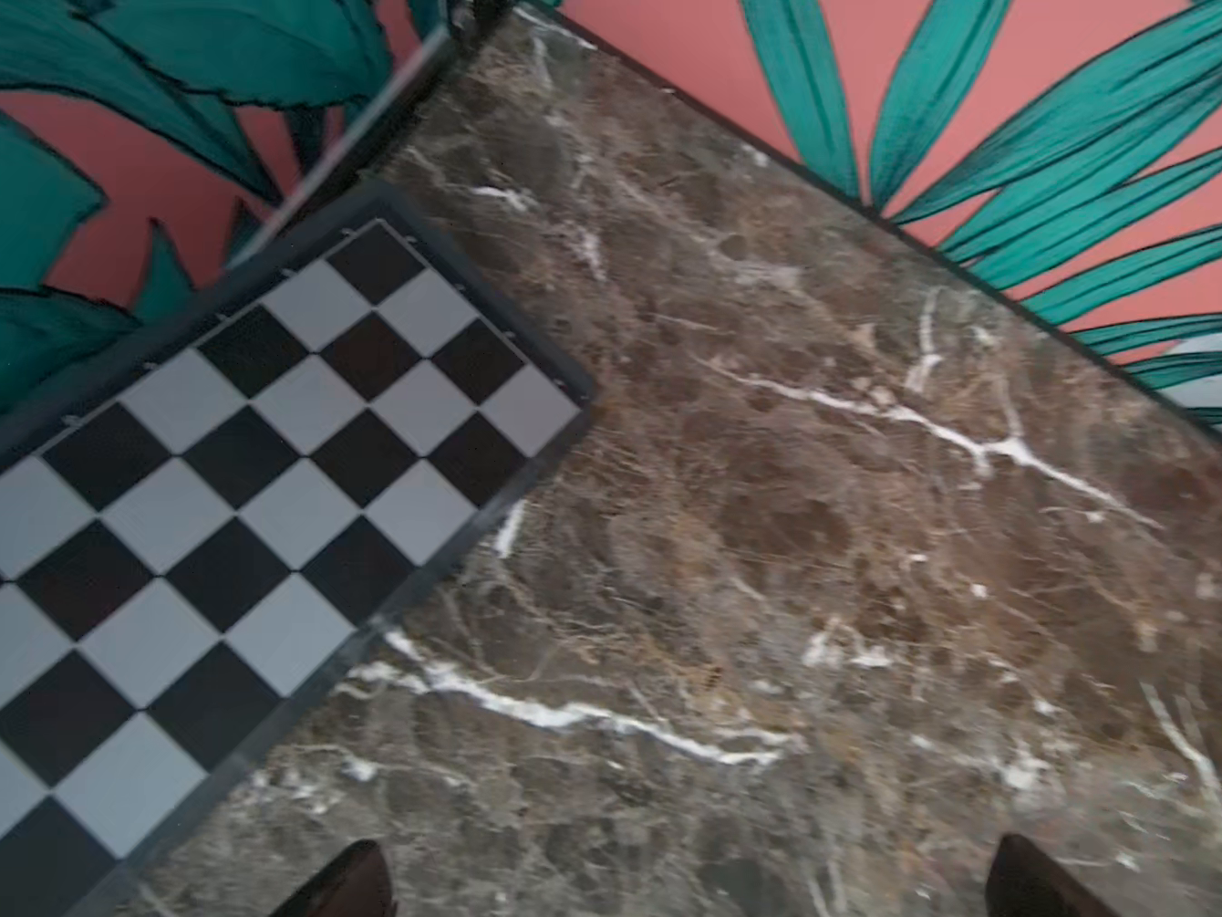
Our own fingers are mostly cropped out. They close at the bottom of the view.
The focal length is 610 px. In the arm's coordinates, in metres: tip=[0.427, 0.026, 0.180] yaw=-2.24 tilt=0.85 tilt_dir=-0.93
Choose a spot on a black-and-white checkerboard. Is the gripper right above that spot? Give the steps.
Black-and-white checkerboard: at (82, 635)
Where the gripper would land: (573, 801)
Error right in the image ≈ -0.155 m
Error up in the image ≈ 0.049 m
Image right, in the arm's axes = (cos(yaw), sin(yaw)) = (cos(-2.24), sin(-2.24)) = (-0.620, -0.784)
Image up, in the arm's axes = (-sin(yaw), cos(yaw)) = (0.784, -0.620)
Move = error right × image right + error up × image up = -0.155 × (-0.620, -0.784) + 0.049 × (0.784, -0.620) = (0.135, 0.091) m
New position = tip + move = (0.427, 0.026) + (0.135, 0.091) = (0.562, 0.117) m
Length of the move = √(0.135² + 0.091²) = 0.163 m
Lined up (within 0.02 m)? 0.163 ≥ 0.02, so no
